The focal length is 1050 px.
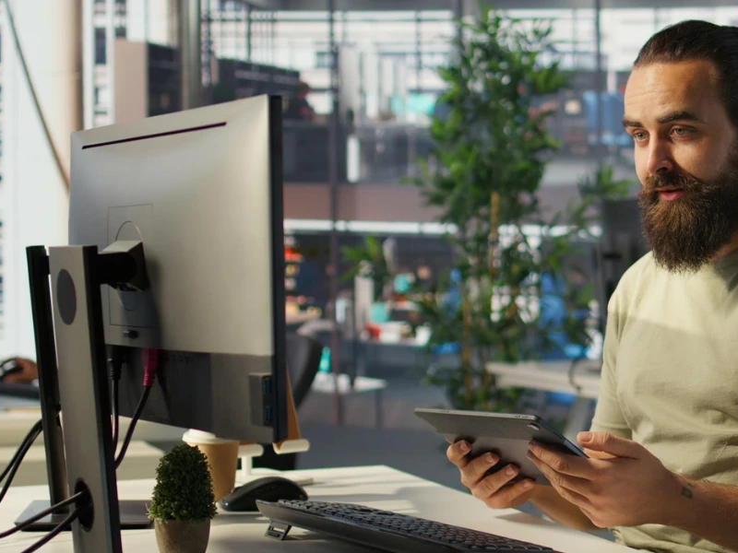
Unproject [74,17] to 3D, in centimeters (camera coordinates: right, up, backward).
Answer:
(-153, 135, -555)

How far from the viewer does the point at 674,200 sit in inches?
67.0

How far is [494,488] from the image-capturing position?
5.04ft

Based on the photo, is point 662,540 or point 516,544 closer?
point 516,544

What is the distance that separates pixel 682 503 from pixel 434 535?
0.33 meters

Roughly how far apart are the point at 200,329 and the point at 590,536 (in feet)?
2.36

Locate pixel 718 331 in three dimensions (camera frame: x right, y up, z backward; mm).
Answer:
(549, -86, -1612)

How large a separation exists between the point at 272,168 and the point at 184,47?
510 centimetres

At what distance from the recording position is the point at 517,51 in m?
4.90

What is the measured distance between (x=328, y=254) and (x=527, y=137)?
1624mm

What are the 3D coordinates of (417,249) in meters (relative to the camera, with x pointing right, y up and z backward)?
(0.29, 0.16, -6.21)

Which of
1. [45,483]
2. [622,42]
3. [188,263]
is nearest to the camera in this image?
[188,263]

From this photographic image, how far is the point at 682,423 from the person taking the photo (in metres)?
1.64

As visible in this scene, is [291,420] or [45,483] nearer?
[291,420]

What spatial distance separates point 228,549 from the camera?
151cm

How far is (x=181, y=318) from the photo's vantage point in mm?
1276

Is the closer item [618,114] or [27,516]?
[27,516]

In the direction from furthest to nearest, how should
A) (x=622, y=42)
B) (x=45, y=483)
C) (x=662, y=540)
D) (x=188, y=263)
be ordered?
(x=622, y=42) → (x=45, y=483) → (x=662, y=540) → (x=188, y=263)

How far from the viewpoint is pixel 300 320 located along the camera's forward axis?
6216mm

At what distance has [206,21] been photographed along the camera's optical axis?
6117 millimetres

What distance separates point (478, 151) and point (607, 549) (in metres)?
3.57

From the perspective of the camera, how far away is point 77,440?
1.30 meters

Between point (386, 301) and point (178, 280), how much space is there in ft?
16.4
